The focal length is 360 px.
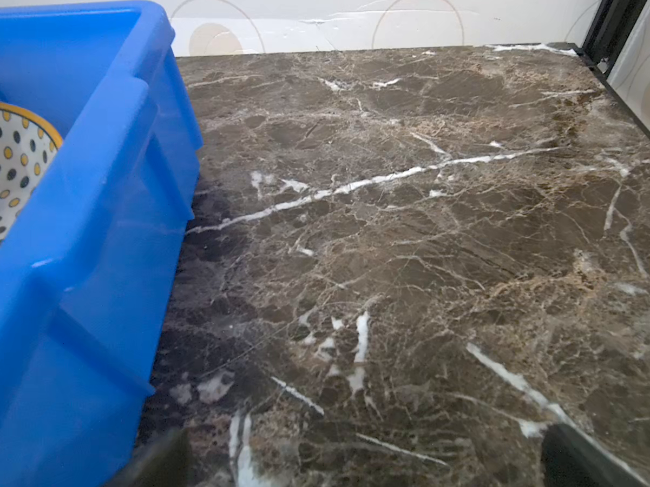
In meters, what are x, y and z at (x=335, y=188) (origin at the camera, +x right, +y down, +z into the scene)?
(0.009, -0.035, 0.250)

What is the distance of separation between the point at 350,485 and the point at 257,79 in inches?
12.29

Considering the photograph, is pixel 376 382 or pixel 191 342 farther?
pixel 191 342

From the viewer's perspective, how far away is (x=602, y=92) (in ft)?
0.949

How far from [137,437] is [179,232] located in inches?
3.99

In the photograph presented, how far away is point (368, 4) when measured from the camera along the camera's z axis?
0.375m

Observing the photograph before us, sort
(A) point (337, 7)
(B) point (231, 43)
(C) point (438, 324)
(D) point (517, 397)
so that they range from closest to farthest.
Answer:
(D) point (517, 397)
(C) point (438, 324)
(A) point (337, 7)
(B) point (231, 43)

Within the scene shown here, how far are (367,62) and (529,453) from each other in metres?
0.323

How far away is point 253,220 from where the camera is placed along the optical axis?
240mm

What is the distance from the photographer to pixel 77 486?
0.127m

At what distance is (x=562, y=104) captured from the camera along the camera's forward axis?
0.284 metres

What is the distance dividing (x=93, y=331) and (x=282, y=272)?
0.097 metres

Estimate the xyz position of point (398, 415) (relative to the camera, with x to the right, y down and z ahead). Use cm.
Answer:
(3.4, 7.2, 16.2)

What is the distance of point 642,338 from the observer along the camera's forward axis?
0.166 metres

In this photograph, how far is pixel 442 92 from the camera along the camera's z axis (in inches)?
12.14

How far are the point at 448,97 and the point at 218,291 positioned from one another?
0.781ft

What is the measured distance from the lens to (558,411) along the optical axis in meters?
0.153

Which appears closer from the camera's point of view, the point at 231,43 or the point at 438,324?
the point at 438,324

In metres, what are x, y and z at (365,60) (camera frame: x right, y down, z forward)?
(0.042, -0.168, 0.352)

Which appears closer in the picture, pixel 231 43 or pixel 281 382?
pixel 281 382

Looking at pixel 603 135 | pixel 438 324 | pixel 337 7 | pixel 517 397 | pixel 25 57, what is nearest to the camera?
pixel 517 397

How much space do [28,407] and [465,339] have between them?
0.166 meters

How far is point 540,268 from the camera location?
0.197 m
